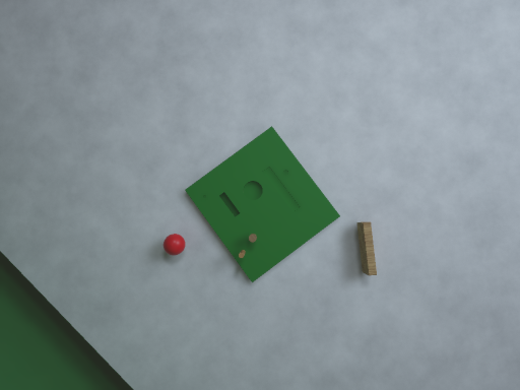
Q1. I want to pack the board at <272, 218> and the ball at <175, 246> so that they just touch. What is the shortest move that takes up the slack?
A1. About 54 millimetres.

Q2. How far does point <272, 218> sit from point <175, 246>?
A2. About 185 millimetres.

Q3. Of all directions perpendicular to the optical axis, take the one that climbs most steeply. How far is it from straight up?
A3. About 86 degrees.

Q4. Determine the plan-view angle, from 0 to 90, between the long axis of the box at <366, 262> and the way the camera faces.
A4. About 1 degree.

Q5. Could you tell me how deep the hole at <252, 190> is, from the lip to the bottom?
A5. About 8 millimetres.

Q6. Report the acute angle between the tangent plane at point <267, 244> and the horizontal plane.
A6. About 0 degrees.

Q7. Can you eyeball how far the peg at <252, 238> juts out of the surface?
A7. About 26 millimetres.

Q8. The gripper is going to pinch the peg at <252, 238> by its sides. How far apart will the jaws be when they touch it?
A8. About 14 millimetres.

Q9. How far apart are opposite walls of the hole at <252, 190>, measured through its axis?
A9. About 37 millimetres.

